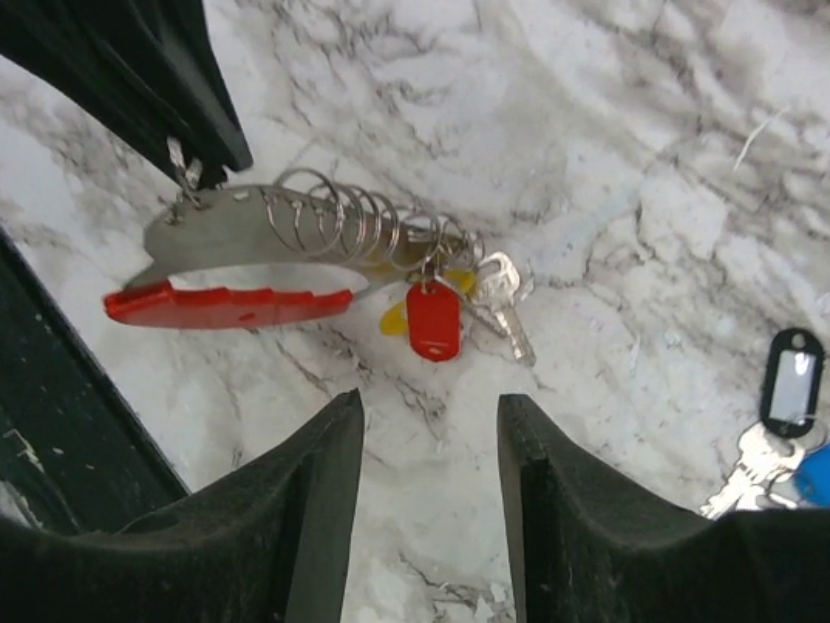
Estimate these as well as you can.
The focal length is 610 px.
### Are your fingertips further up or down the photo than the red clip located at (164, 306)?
Down.

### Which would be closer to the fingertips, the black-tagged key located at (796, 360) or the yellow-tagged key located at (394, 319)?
The yellow-tagged key.

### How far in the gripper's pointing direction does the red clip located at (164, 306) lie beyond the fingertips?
Approximately 46mm.

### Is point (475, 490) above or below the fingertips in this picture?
Below.

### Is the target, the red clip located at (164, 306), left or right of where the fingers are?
Left.

